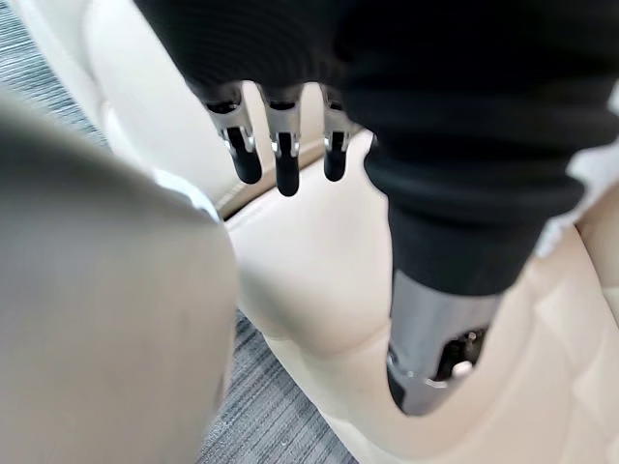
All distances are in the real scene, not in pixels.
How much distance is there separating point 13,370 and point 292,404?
0.593 meters

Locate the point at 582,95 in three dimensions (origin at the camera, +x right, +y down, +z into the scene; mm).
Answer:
(38, -21, 42)

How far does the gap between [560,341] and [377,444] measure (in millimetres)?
383

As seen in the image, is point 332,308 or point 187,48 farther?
point 332,308

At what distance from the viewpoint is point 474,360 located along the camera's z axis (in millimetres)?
80

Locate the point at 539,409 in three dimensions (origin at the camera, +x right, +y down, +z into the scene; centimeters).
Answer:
(34.6, 26.3, 45.7)

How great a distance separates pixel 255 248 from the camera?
30.8 centimetres

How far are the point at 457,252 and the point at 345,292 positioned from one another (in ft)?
0.869

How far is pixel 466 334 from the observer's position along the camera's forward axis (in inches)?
2.89

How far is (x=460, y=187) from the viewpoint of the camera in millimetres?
53

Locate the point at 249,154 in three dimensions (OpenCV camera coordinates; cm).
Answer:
(-3.6, -4.6, 15.6)

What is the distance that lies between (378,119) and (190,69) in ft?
0.160

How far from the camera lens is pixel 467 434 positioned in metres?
0.384

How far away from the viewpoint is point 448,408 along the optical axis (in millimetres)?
370

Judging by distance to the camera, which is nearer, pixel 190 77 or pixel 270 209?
pixel 190 77

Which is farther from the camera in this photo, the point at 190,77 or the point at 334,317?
the point at 334,317

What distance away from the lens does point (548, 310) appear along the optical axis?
20.37 inches

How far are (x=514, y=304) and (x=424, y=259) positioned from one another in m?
0.492

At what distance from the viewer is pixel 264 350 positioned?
0.622 meters

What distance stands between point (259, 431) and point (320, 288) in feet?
1.478

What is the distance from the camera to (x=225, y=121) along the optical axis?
0.130 meters

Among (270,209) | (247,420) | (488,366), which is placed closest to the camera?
(270,209)

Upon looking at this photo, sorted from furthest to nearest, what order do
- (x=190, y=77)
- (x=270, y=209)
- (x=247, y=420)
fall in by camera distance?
(x=247, y=420)
(x=270, y=209)
(x=190, y=77)
